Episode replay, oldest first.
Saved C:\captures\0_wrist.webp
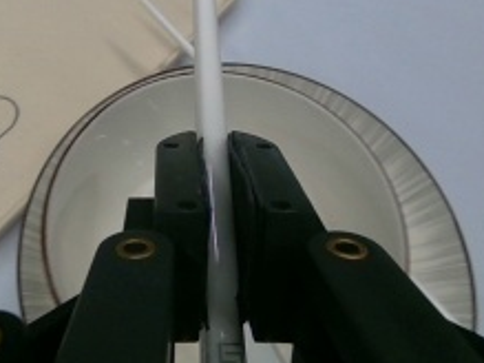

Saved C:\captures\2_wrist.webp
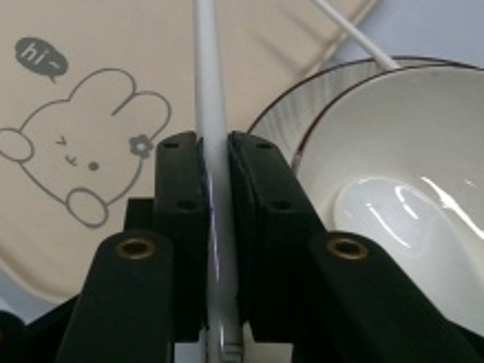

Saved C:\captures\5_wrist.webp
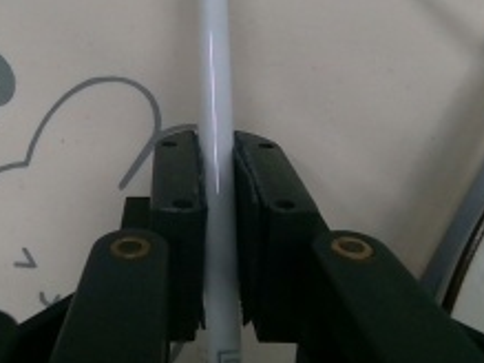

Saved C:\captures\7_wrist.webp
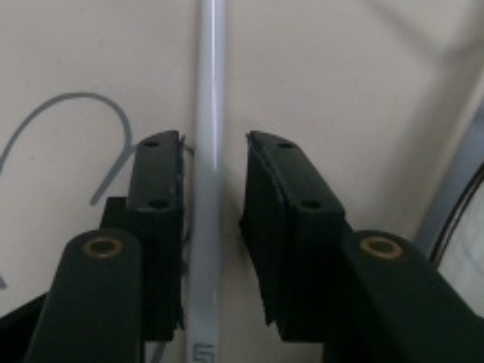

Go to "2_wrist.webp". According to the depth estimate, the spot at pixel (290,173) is 91 mm from the camera.
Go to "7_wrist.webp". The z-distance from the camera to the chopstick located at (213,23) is 121 mm.
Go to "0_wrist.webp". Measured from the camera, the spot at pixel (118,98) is 165 mm away.
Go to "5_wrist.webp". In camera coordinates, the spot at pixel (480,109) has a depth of 125 mm.
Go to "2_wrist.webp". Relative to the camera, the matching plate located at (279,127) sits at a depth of 211 mm.
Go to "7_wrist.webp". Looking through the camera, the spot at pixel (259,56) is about 122 mm away.
